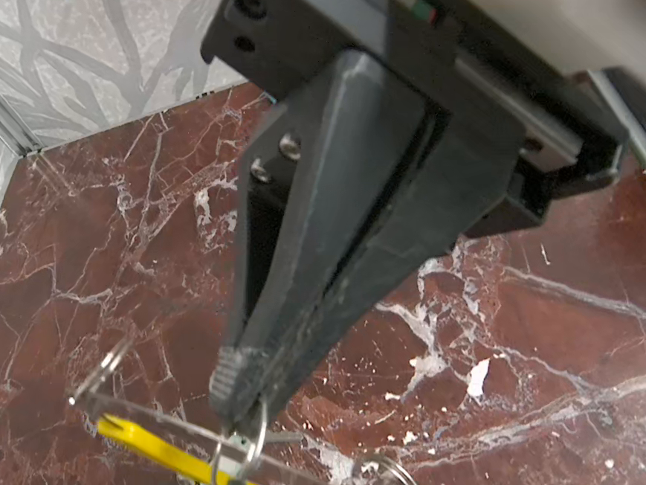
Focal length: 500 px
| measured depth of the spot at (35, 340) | 0.49 m |
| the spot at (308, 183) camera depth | 0.11 m |
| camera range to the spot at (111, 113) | 0.74 m |
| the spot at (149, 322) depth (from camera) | 0.47 m |
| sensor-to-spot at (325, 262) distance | 0.11 m |
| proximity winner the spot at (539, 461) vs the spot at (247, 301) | the spot at (247, 301) |
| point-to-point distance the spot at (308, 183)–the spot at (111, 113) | 0.74 m |
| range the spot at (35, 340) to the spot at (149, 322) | 0.14 m |
